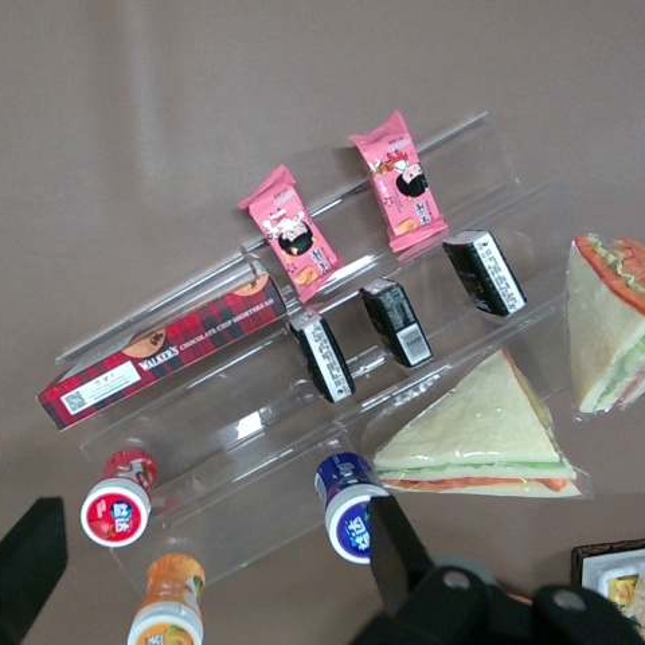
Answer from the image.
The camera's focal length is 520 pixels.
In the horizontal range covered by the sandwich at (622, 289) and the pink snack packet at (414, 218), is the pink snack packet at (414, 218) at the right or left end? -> left
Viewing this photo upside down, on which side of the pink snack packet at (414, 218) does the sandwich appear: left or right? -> left
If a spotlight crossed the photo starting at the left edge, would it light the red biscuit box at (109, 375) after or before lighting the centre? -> before
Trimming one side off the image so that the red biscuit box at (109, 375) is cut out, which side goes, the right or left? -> left
